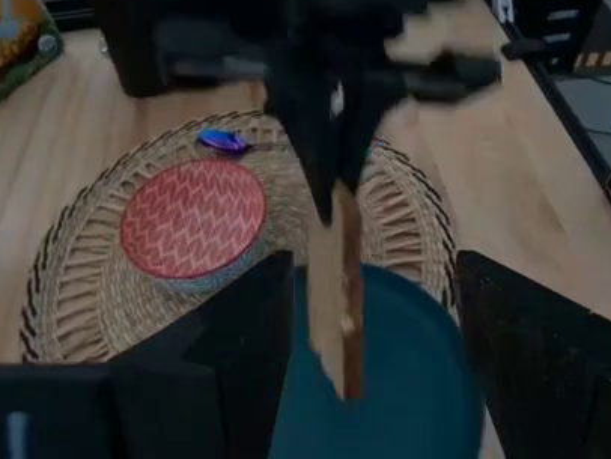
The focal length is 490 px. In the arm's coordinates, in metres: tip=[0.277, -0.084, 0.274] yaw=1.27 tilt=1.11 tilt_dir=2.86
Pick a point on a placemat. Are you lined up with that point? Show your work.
Placemat: at (97, 307)
Where the gripper would land if it went straight down: below the picture
Offset right in the picture ≈ -0.227 m
Offset up in the picture ≈ 0.151 m
Picture right, in the arm's axes = (cos(yaw), sin(yaw)) = (cos(1.27), sin(1.27)) = (0.296, 0.955)
Picture up, in the arm's axes = (-sin(yaw), cos(yaw)) = (-0.955, 0.296)
Move = offset right × picture right + offset up × picture up = -0.227 × (0.296, 0.955) + 0.151 × (-0.955, 0.296) = (-0.211, -0.172) m
Goal = tip + move = (0.277, -0.084) + (-0.211, -0.172) = (0.066, -0.256) m
Distance to move = √((-0.211)² + (-0.172)²) = 0.272 m
Lined up (within 0.02 m)? 0.272 ≥ 0.02, so no
